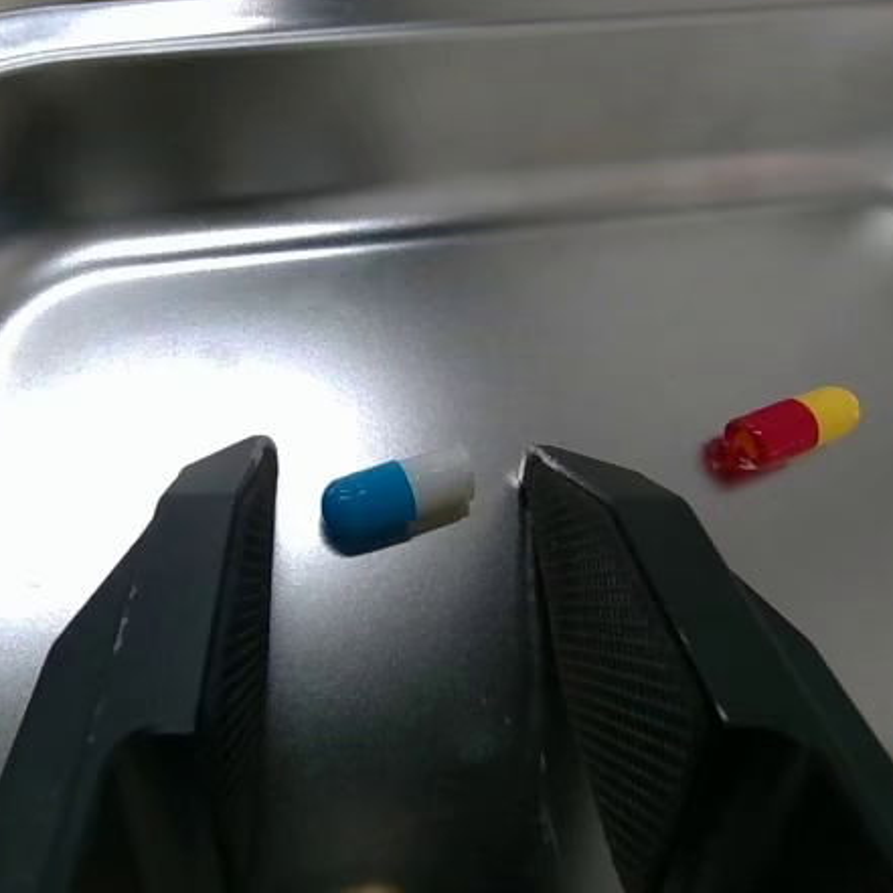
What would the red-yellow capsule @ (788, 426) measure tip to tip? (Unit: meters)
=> about 0.024 m
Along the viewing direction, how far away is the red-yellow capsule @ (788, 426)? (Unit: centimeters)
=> about 10.7 cm
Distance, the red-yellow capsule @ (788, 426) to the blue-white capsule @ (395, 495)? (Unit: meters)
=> about 0.055 m
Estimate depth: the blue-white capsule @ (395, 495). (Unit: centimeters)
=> about 10.2 cm
